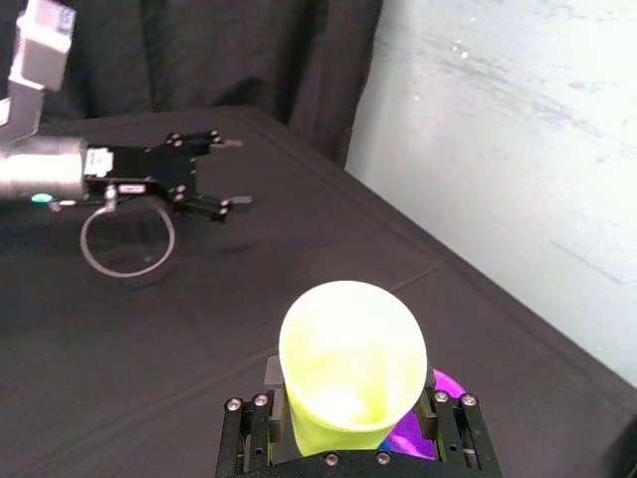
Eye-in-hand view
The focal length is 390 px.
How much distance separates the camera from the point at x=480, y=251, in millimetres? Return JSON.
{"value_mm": 818}
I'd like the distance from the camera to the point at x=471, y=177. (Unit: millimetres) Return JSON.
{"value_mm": 792}
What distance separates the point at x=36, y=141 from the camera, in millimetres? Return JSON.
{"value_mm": 333}
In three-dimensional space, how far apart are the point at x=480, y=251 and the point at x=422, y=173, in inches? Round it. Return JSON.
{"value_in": 9}
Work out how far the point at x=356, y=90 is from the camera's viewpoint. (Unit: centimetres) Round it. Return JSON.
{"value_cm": 82}
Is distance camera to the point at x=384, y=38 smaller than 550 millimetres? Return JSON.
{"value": false}
